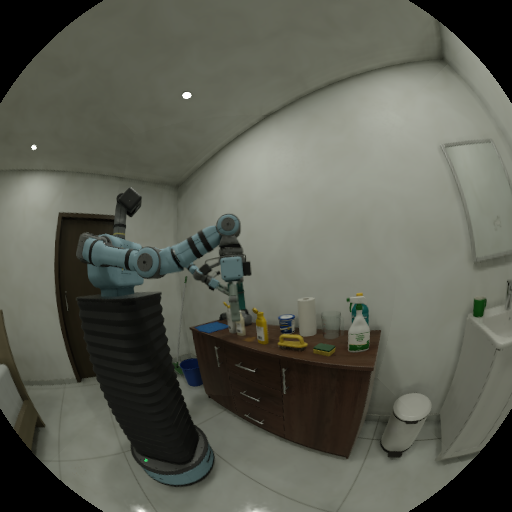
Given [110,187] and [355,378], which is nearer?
[355,378]

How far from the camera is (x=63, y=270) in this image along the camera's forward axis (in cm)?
126.0

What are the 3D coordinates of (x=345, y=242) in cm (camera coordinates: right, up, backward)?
(54.7, 8.2, -100.2)

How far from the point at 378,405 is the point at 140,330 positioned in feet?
4.951

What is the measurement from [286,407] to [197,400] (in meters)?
1.070

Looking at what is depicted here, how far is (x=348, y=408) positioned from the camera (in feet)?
1.775

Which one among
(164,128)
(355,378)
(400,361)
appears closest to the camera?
(355,378)

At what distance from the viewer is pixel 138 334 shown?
0.507 metres

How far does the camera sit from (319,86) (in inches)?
38.40

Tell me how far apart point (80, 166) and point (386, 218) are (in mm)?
3153

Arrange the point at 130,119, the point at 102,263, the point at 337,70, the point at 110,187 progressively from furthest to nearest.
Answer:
1. the point at 110,187
2. the point at 130,119
3. the point at 337,70
4. the point at 102,263

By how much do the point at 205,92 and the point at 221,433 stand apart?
8.874 ft

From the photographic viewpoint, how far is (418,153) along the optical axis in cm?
62.9

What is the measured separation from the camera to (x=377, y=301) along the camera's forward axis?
0.859 m

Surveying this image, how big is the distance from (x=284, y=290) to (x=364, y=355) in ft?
2.497

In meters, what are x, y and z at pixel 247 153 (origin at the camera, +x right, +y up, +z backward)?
(-0.083, 0.998, -1.553)

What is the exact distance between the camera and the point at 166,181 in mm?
2334

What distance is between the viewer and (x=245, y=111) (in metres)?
1.300

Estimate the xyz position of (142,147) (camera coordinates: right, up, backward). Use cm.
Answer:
(-127.4, 121.8, -147.3)

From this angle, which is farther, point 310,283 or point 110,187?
point 110,187

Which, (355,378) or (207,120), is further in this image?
(207,120)

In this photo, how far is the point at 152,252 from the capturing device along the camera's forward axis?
411mm

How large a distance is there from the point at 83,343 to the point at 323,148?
3214mm
